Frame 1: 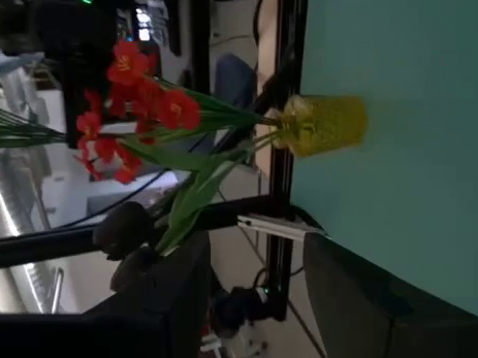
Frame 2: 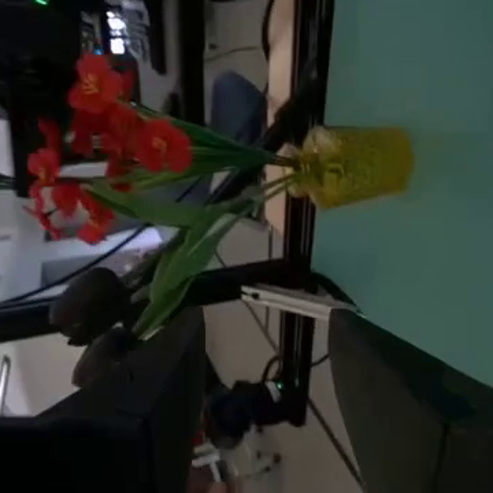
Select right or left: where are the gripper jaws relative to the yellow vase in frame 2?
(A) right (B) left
B

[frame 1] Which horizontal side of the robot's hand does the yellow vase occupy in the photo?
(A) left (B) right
B

